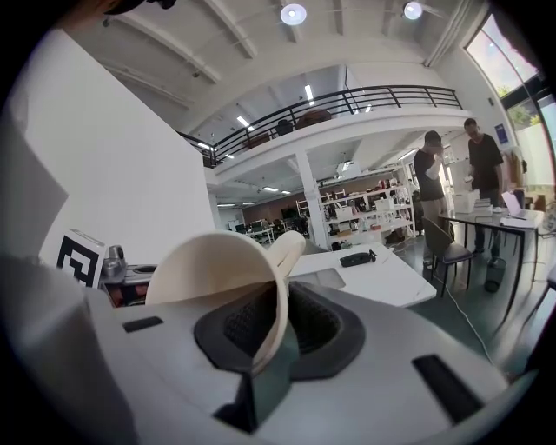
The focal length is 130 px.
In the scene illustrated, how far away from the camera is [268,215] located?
297.96 inches

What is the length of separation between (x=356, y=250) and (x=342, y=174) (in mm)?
2316

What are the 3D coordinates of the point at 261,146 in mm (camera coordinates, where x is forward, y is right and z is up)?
(2796, -485, 1670)

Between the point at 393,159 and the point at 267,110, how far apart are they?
5.876m

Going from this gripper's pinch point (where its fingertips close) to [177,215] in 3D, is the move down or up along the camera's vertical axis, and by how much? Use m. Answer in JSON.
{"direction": "up", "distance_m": 0.081}

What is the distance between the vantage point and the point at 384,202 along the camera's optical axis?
2255 millimetres

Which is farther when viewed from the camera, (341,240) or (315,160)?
(315,160)

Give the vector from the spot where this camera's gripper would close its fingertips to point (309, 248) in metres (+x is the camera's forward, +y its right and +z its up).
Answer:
(1.350, 0.324, -0.287)

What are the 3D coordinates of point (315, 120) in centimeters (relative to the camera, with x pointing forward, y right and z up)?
(274.5, 83.5, 242.6)

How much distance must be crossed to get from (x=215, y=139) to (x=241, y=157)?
165.68 inches

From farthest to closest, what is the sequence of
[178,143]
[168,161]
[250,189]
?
[250,189] → [178,143] → [168,161]

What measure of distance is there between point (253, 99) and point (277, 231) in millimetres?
6498

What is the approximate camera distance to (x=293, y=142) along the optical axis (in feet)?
8.639

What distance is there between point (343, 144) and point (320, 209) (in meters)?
2.008

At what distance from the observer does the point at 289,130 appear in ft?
10.558

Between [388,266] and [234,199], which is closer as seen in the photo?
[388,266]

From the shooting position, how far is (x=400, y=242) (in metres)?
2.202

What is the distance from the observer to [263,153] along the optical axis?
9.470 ft

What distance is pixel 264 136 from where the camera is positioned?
10.046 feet

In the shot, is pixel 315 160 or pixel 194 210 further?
pixel 315 160

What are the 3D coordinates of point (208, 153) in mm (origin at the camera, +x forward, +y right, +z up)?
(3697, -2384, 2123)

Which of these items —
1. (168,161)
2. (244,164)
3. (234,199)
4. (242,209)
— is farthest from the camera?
(242,209)

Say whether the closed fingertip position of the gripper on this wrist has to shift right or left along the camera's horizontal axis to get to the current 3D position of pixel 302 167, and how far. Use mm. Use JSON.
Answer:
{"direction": "right", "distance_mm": 448}

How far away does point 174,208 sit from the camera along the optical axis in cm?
93.5

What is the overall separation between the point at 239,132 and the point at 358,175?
3237 millimetres

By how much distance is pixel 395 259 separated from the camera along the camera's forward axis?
61.6 centimetres

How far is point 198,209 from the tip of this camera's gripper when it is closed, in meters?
1.362
